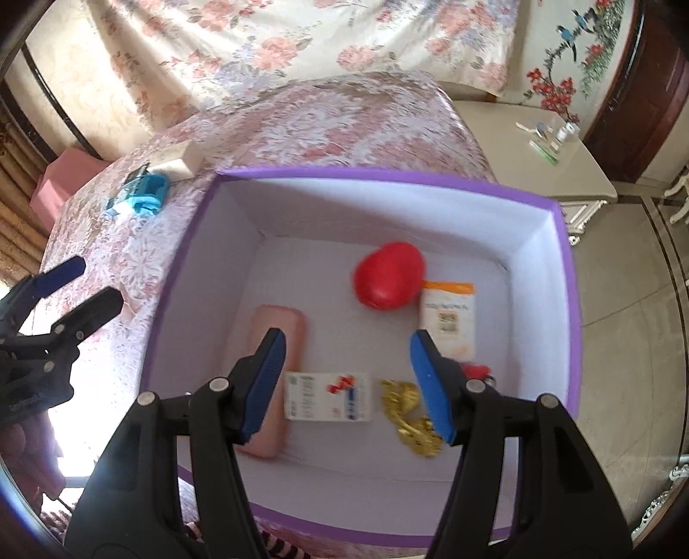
Setting something down next to the blue toy but not between the blue toy and the red heart, which side of the blue toy should it go, right or left?

left

After a left-right flip of the image, is the blue toy to the left or right of the gold trinket?

right

